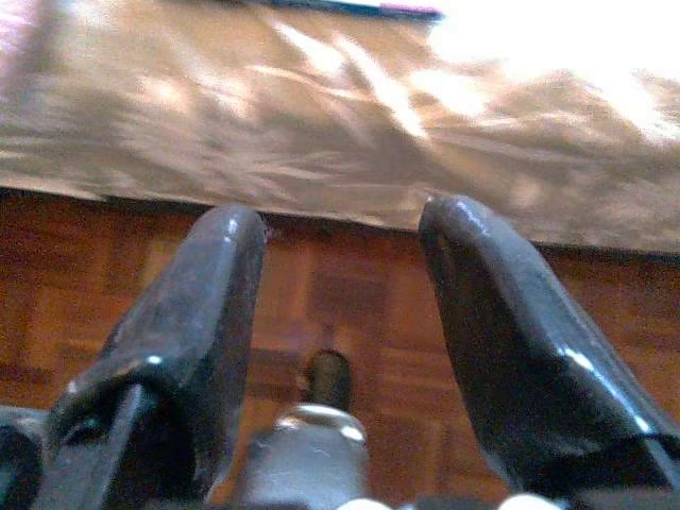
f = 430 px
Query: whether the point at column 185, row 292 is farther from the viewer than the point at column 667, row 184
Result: No
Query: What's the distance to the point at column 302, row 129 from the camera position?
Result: 13.6 inches
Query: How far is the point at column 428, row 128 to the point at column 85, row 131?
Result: 11.5 inches
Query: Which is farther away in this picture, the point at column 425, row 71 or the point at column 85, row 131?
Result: The point at column 85, row 131
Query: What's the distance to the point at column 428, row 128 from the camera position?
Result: 12.9 inches
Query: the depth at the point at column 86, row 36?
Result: 11.7 inches
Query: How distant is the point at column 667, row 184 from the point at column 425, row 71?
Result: 10.2 inches
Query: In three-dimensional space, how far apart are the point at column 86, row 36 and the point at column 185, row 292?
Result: 12.7 inches
